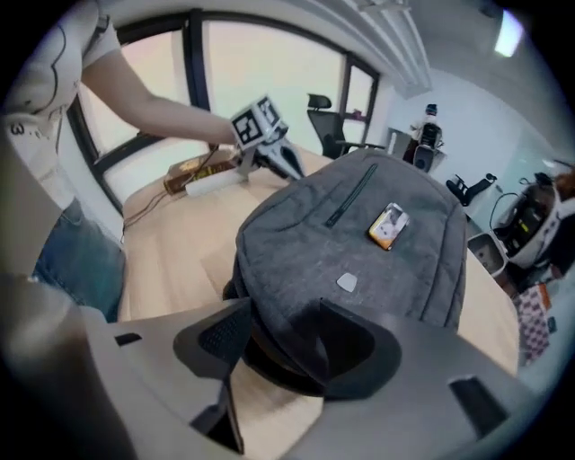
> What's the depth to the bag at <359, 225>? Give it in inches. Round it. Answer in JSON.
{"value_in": 7}
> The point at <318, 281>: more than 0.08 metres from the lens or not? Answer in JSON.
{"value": true}
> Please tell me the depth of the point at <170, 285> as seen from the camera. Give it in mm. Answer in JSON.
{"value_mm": 158}
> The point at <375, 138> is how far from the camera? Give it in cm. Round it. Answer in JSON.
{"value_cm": 185}
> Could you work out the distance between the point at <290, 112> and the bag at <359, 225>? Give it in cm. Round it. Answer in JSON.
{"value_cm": 149}
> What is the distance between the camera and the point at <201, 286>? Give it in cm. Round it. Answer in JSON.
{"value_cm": 16}
